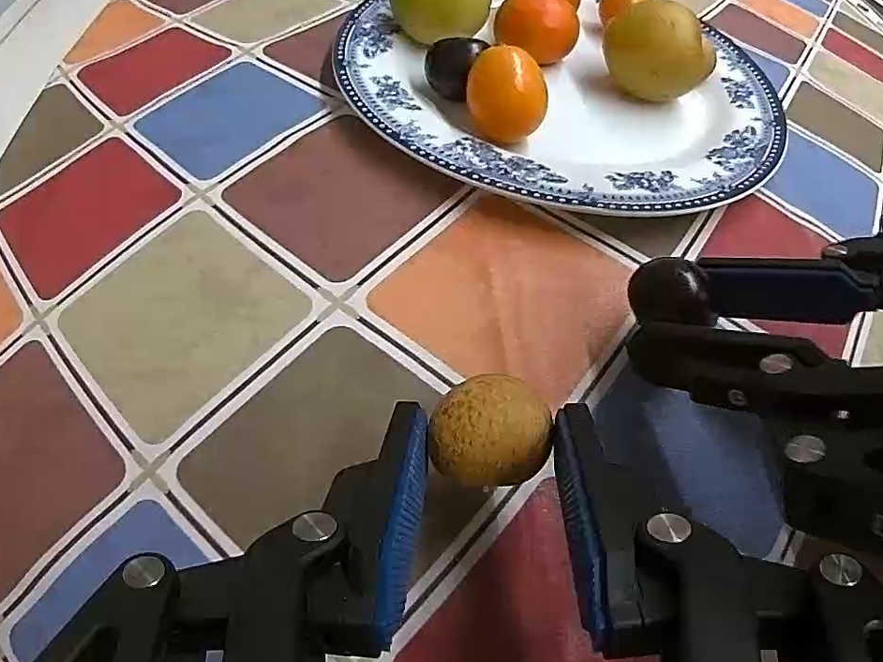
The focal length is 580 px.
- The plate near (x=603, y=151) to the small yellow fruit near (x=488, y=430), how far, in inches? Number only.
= 6
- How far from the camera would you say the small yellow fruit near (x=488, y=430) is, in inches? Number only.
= 4
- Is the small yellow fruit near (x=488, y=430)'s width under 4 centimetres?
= yes
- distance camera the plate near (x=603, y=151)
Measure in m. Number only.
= 0.23
